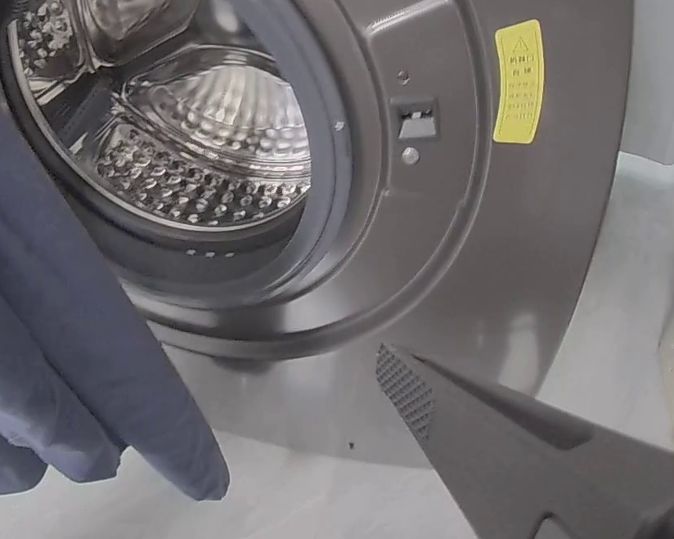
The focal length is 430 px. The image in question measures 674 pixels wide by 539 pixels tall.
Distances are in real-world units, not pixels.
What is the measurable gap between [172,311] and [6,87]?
10.34 inches

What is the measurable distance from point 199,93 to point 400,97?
0.419 meters

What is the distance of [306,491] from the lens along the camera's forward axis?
1.767 feet

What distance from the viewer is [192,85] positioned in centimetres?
51.7

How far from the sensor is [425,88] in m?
0.191

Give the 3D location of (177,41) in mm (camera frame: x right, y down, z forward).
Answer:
(-191, -289, 465)

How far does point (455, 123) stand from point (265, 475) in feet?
1.643

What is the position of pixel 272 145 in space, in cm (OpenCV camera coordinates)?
(-8.1, -16.4, 55.8)

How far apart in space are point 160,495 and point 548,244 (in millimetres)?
542

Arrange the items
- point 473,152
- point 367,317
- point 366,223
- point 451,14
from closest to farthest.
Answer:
point 451,14 → point 473,152 → point 366,223 → point 367,317

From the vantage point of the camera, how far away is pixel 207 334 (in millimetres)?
395

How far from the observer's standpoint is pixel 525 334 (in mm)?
306

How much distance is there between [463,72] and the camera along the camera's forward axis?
7.12 inches

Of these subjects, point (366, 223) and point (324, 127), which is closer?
point (324, 127)

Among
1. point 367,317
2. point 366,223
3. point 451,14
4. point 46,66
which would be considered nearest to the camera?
point 451,14

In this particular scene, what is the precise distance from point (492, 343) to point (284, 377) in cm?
18.4

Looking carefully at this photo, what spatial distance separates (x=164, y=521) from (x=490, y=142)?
1.855ft

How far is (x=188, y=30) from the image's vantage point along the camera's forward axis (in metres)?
0.453

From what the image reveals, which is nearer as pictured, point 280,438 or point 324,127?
point 324,127

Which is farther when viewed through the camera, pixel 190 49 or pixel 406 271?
pixel 190 49

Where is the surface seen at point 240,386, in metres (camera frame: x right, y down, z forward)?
(-0.093, 0.124, 0.450)

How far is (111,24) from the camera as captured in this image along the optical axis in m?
0.460

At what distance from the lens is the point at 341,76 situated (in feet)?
0.633
